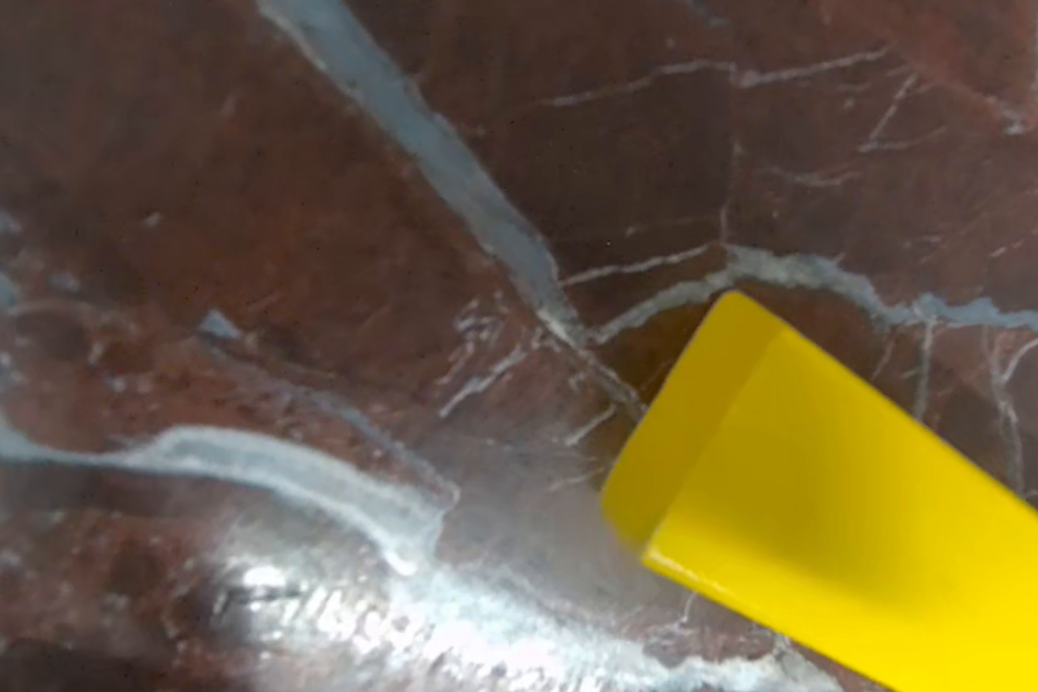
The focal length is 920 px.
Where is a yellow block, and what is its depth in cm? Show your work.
Position in the image: (782, 491)
Endpoints: (814, 649), (956, 450)
Apparent size = sqrt((956 - 814)^2 + (649 - 450)^2) = 244 px
True size: about 2.9 cm
Distance from the camera = focal length * true size / apparent size = 920 * 2.9 / 244 = 10.9 cm
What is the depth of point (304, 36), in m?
0.086
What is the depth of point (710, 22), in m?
0.099
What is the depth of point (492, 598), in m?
0.115
